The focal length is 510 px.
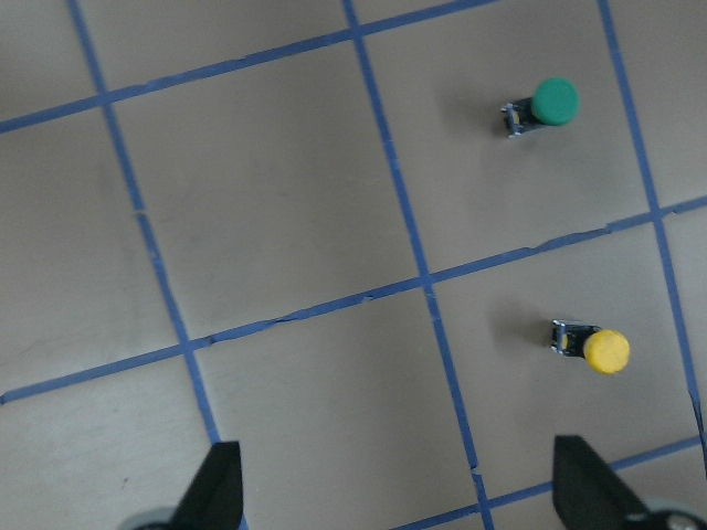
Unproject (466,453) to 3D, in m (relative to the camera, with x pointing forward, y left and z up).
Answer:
(0.513, -0.111, -0.188)

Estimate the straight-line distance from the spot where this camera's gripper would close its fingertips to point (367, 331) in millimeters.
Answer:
337

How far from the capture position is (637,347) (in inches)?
20.30

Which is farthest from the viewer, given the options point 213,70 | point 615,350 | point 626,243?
point 626,243

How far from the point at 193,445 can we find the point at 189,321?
0.121 m

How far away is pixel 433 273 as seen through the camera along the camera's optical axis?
0.497m

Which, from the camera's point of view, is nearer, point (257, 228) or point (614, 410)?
point (257, 228)

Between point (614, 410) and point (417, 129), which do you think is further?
point (614, 410)

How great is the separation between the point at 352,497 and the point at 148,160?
0.378 m

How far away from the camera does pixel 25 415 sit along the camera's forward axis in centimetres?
48.3

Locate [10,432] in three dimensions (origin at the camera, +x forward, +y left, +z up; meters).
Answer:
(0.483, 0.327, -0.159)

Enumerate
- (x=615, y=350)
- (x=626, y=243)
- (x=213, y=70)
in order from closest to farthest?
(x=615, y=350), (x=213, y=70), (x=626, y=243)

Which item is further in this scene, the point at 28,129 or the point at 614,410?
the point at 614,410

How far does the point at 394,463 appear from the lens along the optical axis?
510 mm

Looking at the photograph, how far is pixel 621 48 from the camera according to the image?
0.491 metres

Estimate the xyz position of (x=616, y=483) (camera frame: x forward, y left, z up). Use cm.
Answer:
(11.7, -6.0, -5.0)

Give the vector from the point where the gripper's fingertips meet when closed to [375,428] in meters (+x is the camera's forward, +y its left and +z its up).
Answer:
(0.345, -0.007, -0.104)

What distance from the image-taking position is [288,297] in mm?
490

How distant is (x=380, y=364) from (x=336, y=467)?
11.1 centimetres

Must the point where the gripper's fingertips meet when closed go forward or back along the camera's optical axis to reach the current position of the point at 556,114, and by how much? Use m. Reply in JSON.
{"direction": "forward", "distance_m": 0.253}

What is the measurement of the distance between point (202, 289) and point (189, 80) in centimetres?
19.3

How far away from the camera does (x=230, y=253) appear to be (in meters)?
0.483

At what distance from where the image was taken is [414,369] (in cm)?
50.3

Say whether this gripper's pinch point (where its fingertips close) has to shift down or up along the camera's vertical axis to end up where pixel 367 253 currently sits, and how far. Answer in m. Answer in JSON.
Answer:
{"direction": "up", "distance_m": 0.069}

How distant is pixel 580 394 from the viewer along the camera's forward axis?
51.6 cm

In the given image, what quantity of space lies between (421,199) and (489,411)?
22.1cm

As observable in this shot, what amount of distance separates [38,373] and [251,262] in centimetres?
22.5
